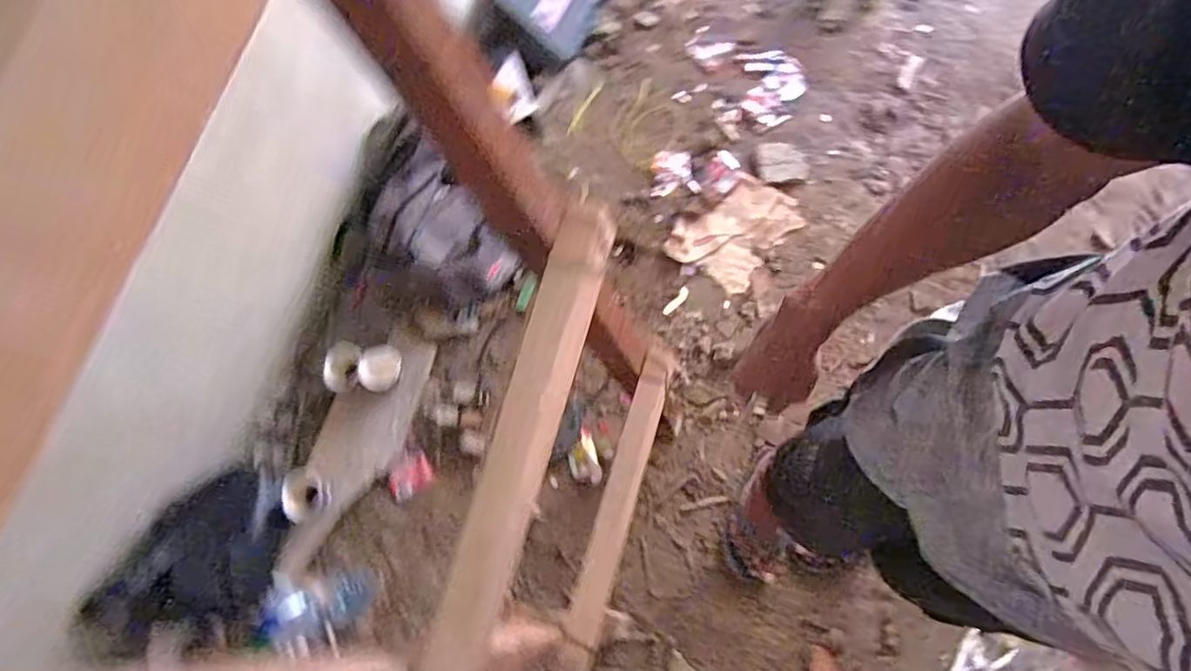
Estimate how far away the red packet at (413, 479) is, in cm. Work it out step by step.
Endpoints: (389, 490), (429, 460)
Actual span ≈ 10.5 cm
Apparent span = √((429 - 389)² + (490 - 460)²) = 50 px
Focal length ≈ 640 px
Depth = focal length × actual span / apparent span = 640 × 10.5 / 50 = 134.4 cm
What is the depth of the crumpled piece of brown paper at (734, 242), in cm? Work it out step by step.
Endpoints: (777, 189), (703, 272)
Actual span ≈ 26.2 cm
Apparent span = √((777 - 703)² + (272 - 189)²) = 111 px
Depth = focal length × actual span / apparent span = 640 × 26.2 / 111 = 151.1 cm
